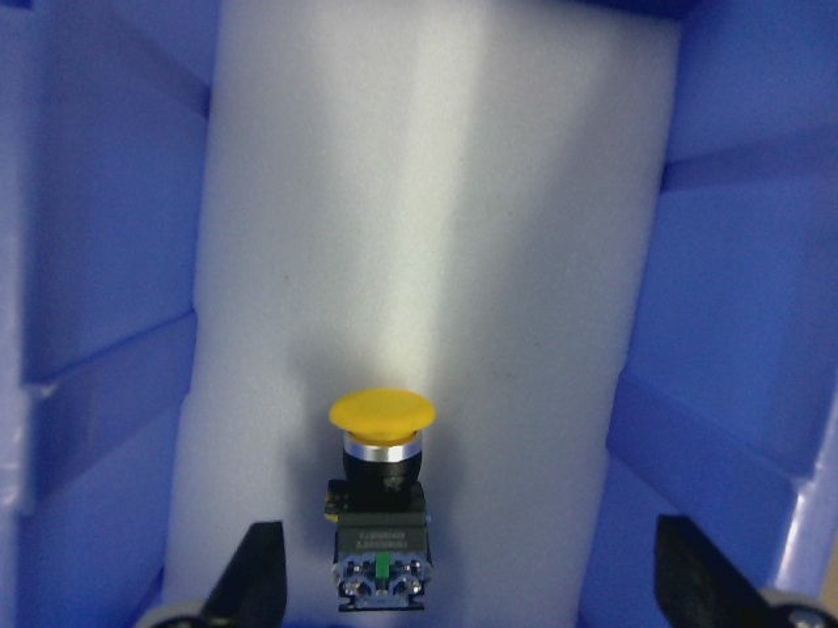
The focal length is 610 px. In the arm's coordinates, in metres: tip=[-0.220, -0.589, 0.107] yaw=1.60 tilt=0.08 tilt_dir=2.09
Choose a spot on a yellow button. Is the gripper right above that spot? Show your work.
Yellow button: at (385, 418)
Where the gripper would land: (436, 437)
Gap right in the picture ≈ -0.021 m
Gap up in the picture ≈ 0.016 m
Picture right, in the arm's axes = (cos(yaw), sin(yaw)) = (cos(1.60), sin(1.60)) = (-0.029, 1.000)
Picture up, in the arm's axes = (-sin(yaw), cos(yaw)) = (-1.000, -0.029)
Move = gap right · picture right + gap up · picture up = -0.021 · (-0.029, 1.000) + 0.016 · (-1.000, -0.029) = (-0.015, -0.021) m
Target = tip + move = (-0.220, -0.589) + (-0.015, -0.021) = (-0.235, -0.610) m
Distance to move = √((-0.015)² + (-0.021)²) = 0.026 m
Lined up (within 0.02 m)? 0.026 ≥ 0.02, so no
